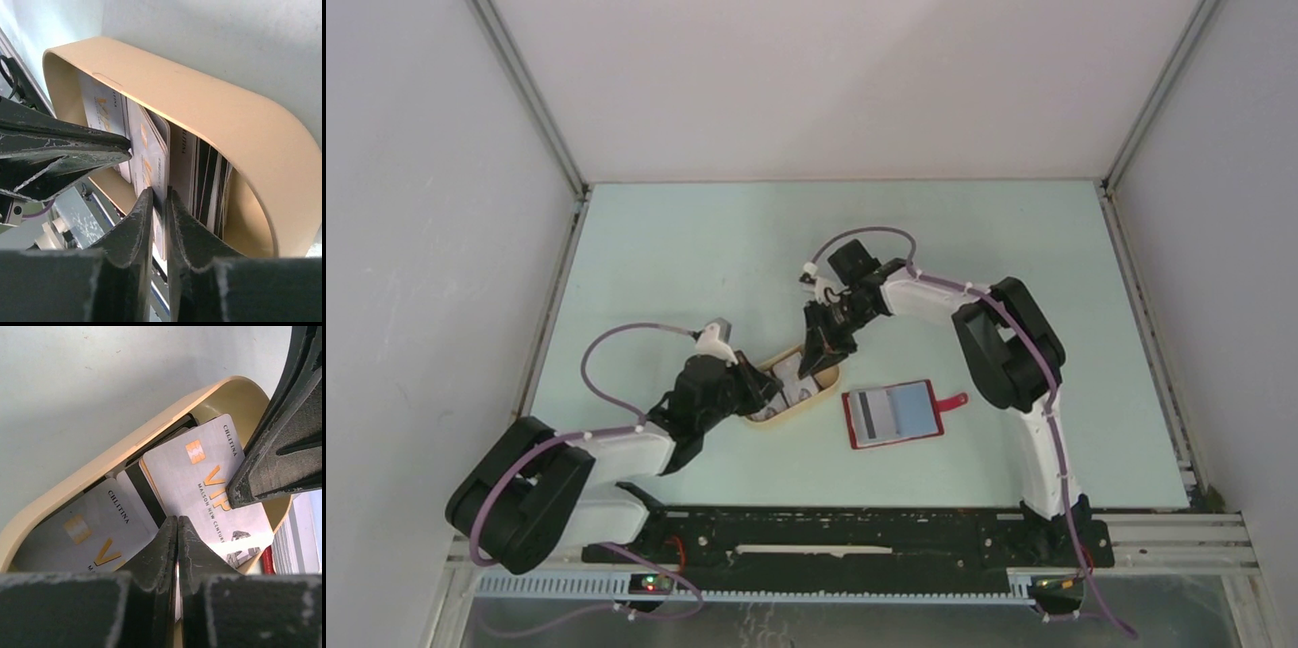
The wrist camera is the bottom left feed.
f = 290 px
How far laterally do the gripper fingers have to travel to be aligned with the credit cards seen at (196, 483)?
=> right by 0.011 meters
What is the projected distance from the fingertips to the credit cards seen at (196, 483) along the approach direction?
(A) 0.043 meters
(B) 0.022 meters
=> B
